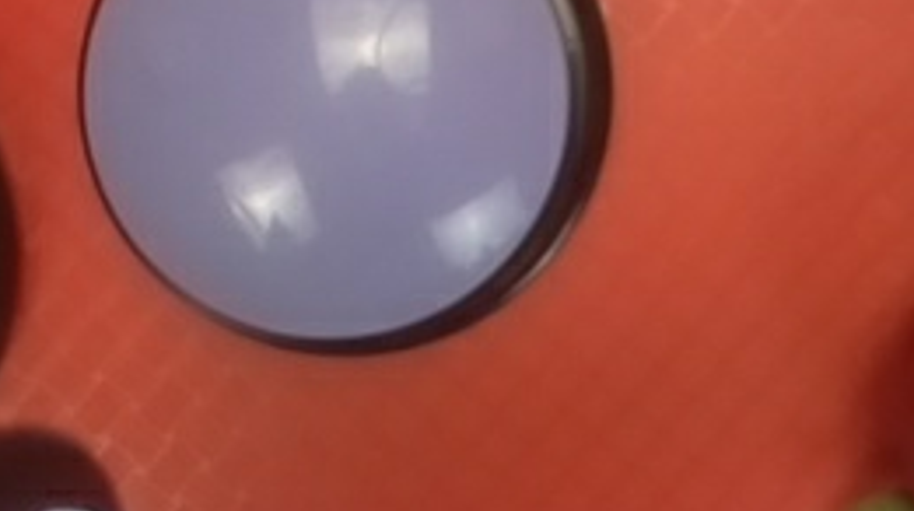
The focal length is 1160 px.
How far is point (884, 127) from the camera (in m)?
0.205
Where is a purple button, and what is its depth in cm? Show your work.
Pixel: (348, 61)
Edges: (85, 89), (607, 89)
Size in pixels = 607 - 85 = 522 px
Real size ≈ 7.7 cm
Distance = focal length · real size / size in pixels = 1160 · 7.7 / 522 = 17.1 cm
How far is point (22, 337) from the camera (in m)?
0.197
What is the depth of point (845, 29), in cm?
20.4
